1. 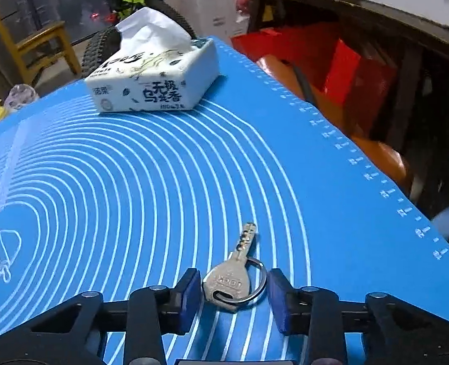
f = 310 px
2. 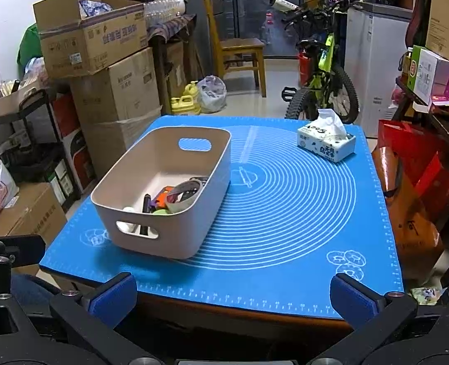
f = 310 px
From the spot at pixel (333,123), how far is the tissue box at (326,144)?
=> ~2.7 in.
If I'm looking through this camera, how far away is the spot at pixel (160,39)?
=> ~56.8 in.
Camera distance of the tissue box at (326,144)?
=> ~29.0 in.
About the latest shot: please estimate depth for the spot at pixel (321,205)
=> ~24.4 in.
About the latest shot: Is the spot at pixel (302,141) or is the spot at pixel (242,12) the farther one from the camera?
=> The spot at pixel (242,12).
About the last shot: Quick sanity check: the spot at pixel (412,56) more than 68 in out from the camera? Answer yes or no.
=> No.
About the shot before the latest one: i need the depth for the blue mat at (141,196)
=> ~9.2 in.
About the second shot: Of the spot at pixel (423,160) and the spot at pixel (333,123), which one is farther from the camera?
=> The spot at pixel (423,160).
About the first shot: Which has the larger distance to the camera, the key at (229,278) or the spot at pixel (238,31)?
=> The spot at pixel (238,31).
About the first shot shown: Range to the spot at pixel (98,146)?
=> ~11.9 in.
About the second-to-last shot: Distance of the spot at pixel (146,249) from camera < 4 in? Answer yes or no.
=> No.
